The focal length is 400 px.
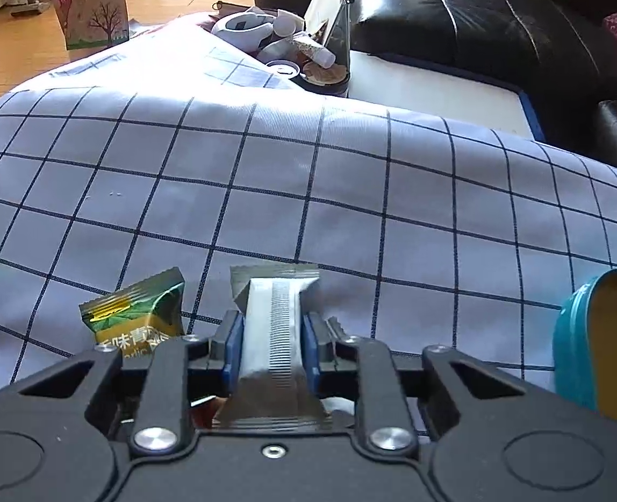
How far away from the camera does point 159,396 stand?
68 mm

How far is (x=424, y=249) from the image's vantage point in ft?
0.67

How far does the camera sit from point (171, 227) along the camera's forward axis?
0.20 meters

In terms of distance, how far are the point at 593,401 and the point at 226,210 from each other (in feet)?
0.67

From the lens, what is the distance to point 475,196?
0.731 ft

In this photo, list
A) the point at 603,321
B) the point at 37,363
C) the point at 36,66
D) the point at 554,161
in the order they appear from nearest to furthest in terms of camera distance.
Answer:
the point at 37,363, the point at 603,321, the point at 554,161, the point at 36,66

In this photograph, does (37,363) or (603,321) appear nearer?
(37,363)

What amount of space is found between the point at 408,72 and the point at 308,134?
744 mm

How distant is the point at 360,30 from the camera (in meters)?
0.88

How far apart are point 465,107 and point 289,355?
2.746 feet

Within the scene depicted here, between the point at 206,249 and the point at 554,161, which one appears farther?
the point at 554,161

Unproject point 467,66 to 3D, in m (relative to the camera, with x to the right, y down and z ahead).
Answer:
(0.409, -0.451, 0.878)

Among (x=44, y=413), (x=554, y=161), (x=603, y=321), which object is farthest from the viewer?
(x=554, y=161)

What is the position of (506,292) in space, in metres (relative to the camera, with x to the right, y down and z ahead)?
(0.107, 0.024, 0.198)

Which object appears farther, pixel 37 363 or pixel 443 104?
pixel 443 104

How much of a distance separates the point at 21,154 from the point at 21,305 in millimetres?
110

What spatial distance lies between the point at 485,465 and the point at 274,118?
0.22 metres

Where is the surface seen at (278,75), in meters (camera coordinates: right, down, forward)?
(-0.031, -0.194, 0.417)

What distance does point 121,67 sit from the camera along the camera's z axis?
351 millimetres

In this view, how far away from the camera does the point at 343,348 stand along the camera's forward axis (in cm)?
10.0

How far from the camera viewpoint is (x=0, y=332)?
161 millimetres

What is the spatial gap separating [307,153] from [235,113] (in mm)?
53

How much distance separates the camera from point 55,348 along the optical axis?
16.3 cm
